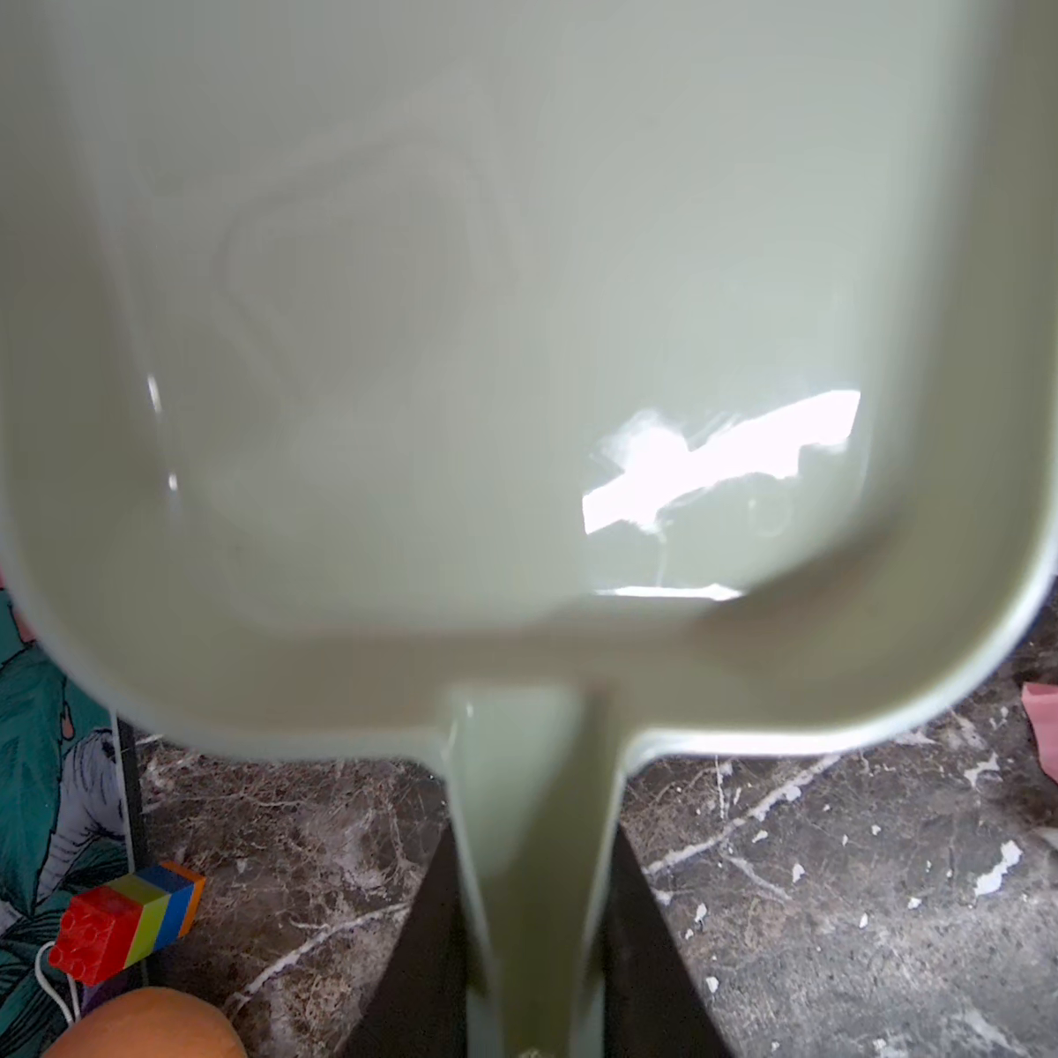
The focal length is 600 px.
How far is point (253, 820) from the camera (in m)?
0.38
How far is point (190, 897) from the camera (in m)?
0.37
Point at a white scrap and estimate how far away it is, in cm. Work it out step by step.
Location: (987, 883)
Edges: (978, 896), (1017, 844)
Size in the image = √((1017 − 978)² + (896 − 844)²) = 65 px
True size ≈ 3.1 cm
Depth = focal length × true size / size in the image = 600 × 3.1 / 65 = 28.6 cm
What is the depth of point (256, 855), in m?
0.38
